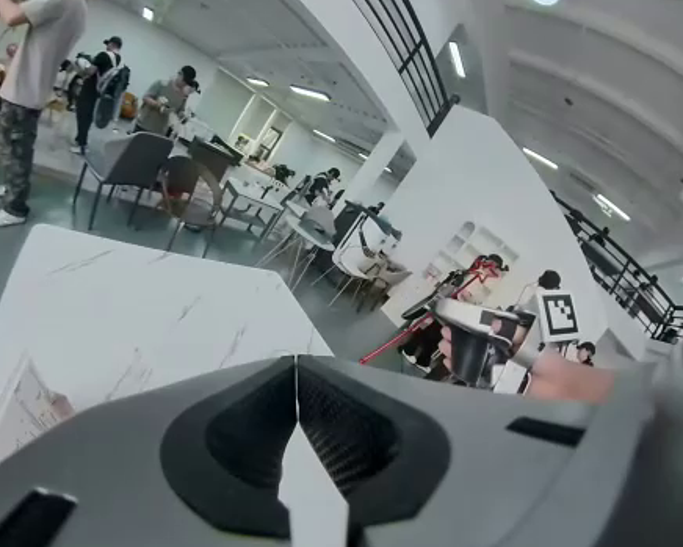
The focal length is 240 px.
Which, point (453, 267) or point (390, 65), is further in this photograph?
point (453, 267)

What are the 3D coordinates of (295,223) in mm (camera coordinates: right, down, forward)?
(-369, -407, 1862)

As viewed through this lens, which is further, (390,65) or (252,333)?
(390,65)

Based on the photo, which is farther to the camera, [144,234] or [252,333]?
[144,234]

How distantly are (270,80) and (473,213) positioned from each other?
4469mm

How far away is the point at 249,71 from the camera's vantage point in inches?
138.73

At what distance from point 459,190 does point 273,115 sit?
3.841 meters

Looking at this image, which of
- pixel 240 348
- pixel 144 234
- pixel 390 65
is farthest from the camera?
pixel 390 65

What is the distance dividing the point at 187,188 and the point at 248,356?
1.702 meters

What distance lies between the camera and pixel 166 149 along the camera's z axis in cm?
109.0

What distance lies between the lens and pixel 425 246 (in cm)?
384.6

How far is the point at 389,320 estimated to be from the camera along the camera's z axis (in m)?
3.642

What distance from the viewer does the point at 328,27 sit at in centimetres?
158.5

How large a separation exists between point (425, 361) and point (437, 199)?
2.497m

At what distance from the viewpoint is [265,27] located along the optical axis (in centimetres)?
220.7

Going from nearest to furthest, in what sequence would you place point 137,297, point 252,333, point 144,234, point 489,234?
point 137,297
point 252,333
point 144,234
point 489,234

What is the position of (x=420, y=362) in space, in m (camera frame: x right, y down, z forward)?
(1.029, 1.146, 3.027)

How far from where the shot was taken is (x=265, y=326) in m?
0.564

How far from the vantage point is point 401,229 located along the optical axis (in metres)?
4.058

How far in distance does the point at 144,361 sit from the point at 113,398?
8.0cm

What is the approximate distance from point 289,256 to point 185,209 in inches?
66.85

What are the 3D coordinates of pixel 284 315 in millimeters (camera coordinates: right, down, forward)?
(-159, 123, 658)

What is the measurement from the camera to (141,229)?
1441mm
